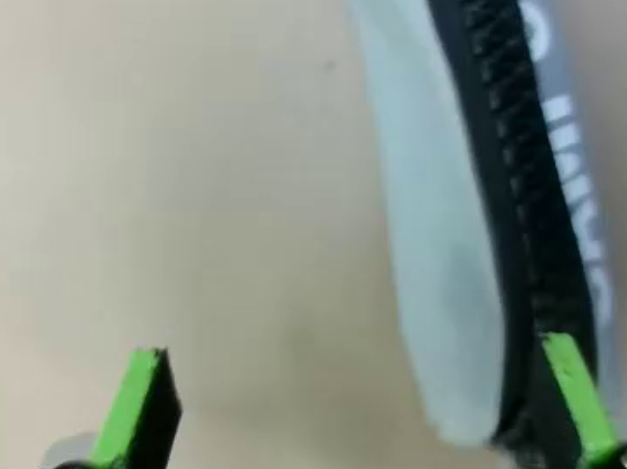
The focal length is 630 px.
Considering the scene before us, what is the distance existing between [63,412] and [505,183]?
259 mm

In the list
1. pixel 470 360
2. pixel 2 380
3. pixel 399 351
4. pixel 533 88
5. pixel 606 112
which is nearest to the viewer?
pixel 533 88

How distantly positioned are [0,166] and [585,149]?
272mm

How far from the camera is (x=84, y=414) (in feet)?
1.012

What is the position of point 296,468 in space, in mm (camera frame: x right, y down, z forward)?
(-9, 114, 297)

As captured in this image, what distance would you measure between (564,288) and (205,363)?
0.589 feet

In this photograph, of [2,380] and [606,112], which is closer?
[606,112]

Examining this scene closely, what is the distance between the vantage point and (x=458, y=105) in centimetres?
16.1

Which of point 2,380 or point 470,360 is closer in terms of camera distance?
point 470,360

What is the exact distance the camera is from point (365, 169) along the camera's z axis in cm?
26.4

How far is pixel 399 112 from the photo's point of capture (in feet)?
0.744

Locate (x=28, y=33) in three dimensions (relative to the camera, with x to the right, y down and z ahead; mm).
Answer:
(-136, -94, 273)

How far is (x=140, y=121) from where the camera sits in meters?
0.273

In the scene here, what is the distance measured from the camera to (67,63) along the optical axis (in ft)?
0.894

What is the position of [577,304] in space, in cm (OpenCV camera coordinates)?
(7.4, 2.0, 16.7)

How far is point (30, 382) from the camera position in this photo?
1.016ft

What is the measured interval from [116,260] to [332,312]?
103 mm

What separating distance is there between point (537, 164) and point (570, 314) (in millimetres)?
44

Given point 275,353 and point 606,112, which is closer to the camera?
point 606,112

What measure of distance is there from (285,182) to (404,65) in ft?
0.266

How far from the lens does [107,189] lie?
0.281 metres

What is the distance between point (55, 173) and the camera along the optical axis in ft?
0.931

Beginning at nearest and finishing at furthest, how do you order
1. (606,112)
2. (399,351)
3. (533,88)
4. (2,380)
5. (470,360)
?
1. (533,88)
2. (470,360)
3. (606,112)
4. (399,351)
5. (2,380)
